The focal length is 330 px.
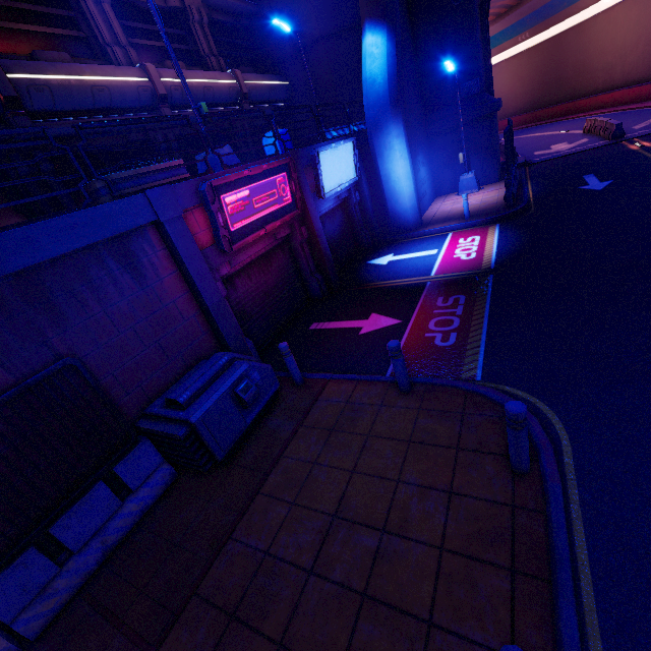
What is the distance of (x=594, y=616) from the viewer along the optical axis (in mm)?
2996

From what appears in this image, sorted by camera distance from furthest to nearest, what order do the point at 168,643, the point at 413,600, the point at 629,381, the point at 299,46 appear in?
the point at 299,46, the point at 629,381, the point at 168,643, the point at 413,600

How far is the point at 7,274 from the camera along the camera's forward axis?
4656 millimetres

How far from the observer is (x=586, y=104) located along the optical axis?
3247 centimetres

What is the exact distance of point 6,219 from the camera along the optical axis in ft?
30.5

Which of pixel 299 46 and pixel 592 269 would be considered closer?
pixel 592 269

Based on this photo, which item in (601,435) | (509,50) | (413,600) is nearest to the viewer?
(413,600)

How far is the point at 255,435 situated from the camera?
6328 millimetres

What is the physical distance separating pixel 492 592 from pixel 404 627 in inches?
36.9

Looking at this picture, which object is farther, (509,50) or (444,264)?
(509,50)

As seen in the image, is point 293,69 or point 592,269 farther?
point 293,69

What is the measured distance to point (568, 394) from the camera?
5141mm

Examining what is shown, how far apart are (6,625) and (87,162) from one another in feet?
22.9

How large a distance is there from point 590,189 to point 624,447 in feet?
42.9

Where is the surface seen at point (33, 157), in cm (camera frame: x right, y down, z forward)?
(-846, -487, 942)

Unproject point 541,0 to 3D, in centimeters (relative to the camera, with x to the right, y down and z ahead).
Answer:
(2080, -3128, 3133)

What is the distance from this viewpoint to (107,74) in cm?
1055

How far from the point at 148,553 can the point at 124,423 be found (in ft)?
6.52

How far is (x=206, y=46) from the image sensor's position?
1509 centimetres

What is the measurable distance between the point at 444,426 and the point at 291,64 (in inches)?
846

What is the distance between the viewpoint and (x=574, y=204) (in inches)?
476

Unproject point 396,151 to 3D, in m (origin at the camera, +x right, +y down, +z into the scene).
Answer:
(3.01, -7.42, 13.84)

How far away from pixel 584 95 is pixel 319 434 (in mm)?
45586
